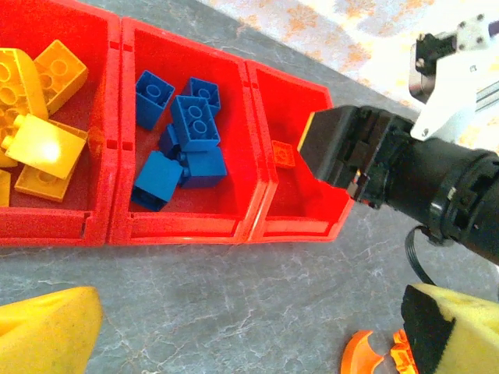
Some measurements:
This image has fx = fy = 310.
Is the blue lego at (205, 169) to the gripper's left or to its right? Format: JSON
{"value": "left"}

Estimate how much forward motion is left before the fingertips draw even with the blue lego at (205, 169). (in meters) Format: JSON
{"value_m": 0.198}

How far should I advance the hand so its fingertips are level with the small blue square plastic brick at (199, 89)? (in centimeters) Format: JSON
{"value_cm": 26.1}

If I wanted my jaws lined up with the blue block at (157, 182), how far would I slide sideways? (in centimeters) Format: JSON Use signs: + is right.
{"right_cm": -7.8}

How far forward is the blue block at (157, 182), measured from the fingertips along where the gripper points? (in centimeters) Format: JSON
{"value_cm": 16.4}

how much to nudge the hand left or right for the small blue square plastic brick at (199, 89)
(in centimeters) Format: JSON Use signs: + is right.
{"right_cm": -5.3}

